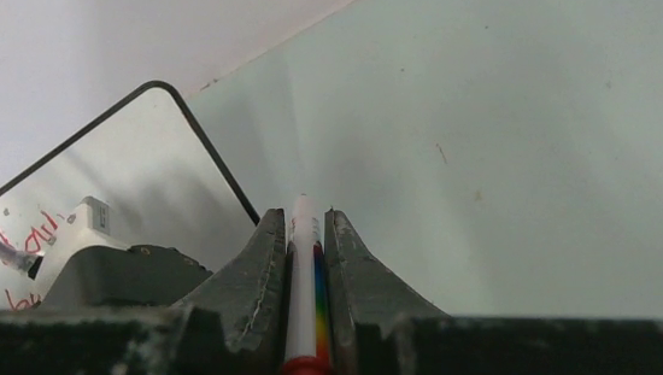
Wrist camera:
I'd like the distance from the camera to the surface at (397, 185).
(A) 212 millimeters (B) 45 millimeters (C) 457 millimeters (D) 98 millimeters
(C) 457 millimeters
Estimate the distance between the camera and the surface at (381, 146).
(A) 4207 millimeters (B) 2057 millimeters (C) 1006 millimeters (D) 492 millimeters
(D) 492 millimeters
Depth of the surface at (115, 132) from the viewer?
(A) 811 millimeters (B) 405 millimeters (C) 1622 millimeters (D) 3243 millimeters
(B) 405 millimeters
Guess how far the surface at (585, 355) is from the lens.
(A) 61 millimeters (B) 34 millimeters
(B) 34 millimeters
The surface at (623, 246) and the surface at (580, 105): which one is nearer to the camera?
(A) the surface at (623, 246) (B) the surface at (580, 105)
(A) the surface at (623, 246)
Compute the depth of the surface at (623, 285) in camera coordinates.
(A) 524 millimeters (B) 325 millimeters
(B) 325 millimeters
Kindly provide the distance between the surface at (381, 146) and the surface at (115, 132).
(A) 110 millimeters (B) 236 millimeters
(B) 236 millimeters
